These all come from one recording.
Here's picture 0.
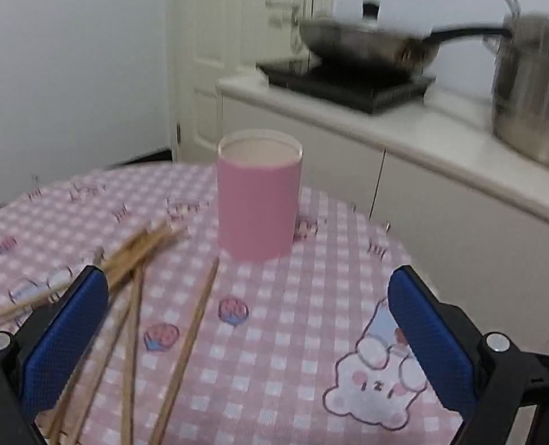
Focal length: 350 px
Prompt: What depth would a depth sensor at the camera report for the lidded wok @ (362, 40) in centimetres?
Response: 55.9

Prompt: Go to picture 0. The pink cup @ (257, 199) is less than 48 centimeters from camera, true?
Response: yes

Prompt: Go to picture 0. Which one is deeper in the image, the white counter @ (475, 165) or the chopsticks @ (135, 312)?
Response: white counter

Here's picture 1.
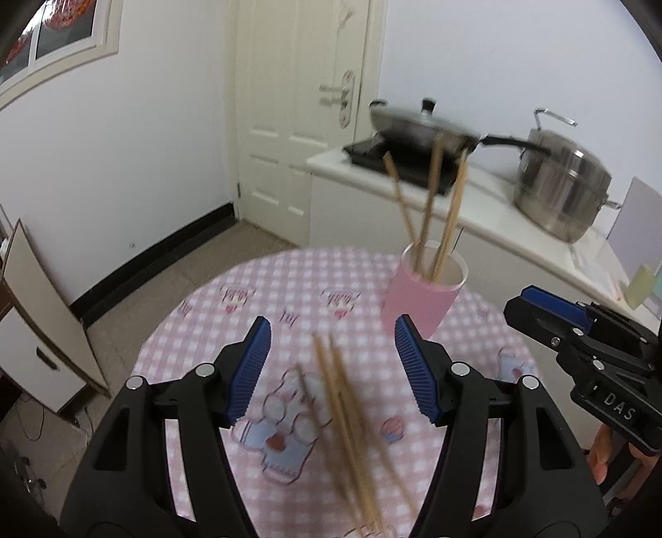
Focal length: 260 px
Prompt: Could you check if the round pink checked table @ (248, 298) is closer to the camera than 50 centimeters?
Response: yes

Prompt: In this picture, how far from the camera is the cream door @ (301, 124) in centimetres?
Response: 111.9

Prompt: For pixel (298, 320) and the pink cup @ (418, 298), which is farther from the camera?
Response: pixel (298, 320)

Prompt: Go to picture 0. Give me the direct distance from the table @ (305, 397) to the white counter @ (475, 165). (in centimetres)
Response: 38.4

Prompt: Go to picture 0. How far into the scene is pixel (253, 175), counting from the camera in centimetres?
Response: 29.8

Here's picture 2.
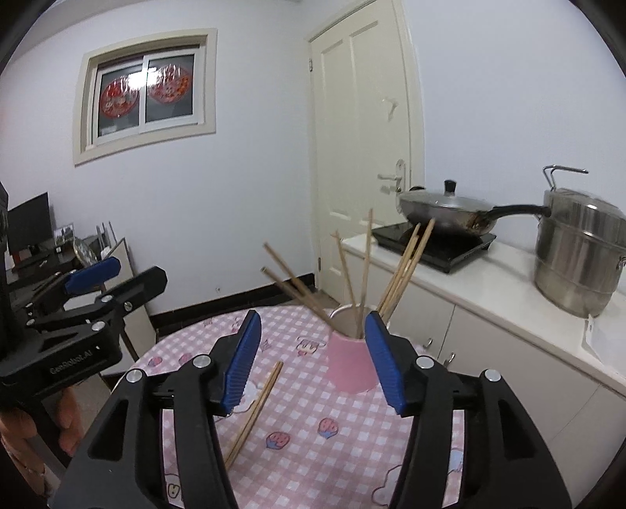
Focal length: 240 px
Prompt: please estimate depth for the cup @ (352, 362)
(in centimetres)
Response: 28.5

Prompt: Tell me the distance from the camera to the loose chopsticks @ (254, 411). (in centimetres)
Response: 27.8

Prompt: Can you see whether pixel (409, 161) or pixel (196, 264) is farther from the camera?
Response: pixel (196, 264)

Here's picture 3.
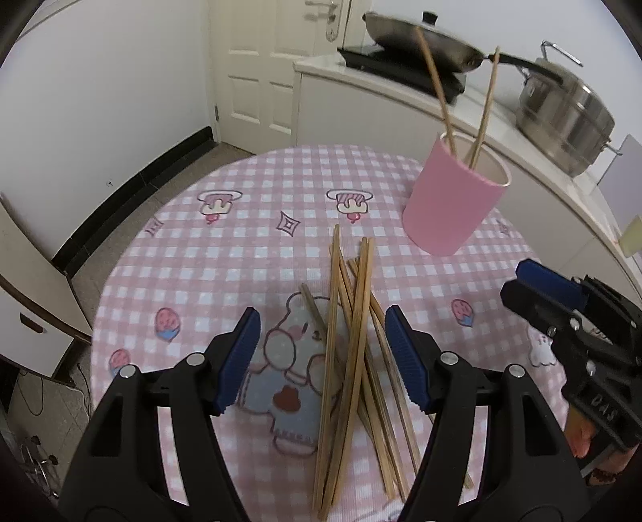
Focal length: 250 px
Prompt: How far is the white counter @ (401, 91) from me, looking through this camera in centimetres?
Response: 38.6

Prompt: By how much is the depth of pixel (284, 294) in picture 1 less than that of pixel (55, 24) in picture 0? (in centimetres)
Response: 76.9

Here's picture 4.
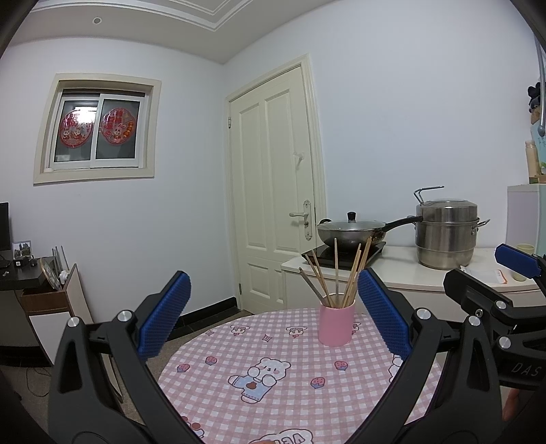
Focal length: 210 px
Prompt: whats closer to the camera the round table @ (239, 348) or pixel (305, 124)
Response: round table @ (239, 348)

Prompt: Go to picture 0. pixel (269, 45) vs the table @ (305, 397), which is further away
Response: pixel (269, 45)

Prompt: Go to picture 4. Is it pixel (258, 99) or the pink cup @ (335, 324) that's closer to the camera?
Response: pink cup @ (335, 324)

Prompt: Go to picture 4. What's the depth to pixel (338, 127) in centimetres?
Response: 115.1

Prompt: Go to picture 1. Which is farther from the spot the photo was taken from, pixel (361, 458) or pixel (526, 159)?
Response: pixel (526, 159)

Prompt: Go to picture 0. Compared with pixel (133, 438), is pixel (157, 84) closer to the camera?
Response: no

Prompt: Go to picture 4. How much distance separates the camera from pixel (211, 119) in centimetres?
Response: 179.9

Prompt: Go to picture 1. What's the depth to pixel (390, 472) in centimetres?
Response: 18.4

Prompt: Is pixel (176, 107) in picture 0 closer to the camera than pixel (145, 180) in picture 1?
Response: no

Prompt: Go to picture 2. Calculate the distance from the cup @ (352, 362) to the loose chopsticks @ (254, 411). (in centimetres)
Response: 15.3

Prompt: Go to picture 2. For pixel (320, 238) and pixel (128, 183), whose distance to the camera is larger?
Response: pixel (320, 238)

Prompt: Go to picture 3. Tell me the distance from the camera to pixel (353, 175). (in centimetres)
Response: 31.0

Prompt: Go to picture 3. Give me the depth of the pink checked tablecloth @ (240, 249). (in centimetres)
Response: 23.0

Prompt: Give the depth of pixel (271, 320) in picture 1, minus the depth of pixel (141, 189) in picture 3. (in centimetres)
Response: -87.0

